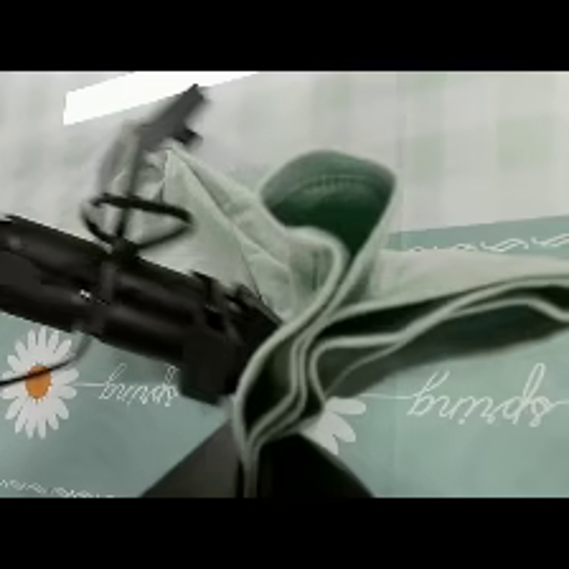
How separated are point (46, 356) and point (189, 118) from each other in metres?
0.30

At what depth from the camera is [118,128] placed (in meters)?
0.64

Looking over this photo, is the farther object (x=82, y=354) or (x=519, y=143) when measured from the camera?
(x=82, y=354)

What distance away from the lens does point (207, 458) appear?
153 millimetres

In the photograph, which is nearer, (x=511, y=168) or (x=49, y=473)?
(x=511, y=168)

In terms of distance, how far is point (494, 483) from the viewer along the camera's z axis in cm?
41.0

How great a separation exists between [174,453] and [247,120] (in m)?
0.33

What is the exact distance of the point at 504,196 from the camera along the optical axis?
439 mm

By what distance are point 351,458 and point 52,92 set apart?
21.84 inches

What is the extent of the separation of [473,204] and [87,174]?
1.363ft

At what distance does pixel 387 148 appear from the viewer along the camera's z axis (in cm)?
49.1

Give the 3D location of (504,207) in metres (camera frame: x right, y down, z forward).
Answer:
(0.193, -0.082, 0.438)

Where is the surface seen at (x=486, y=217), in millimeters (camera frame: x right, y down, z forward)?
(182, -75, 443)

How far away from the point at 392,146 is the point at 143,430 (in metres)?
0.35

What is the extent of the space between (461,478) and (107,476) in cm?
33.3

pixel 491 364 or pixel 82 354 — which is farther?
pixel 82 354

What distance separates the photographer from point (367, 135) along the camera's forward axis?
1.644 ft

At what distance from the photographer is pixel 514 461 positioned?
40.7cm

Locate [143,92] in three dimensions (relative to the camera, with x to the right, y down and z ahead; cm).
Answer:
(-11.2, -24.2, 63.2)

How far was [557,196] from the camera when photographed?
0.42m

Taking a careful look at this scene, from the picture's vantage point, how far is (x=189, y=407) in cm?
54.3
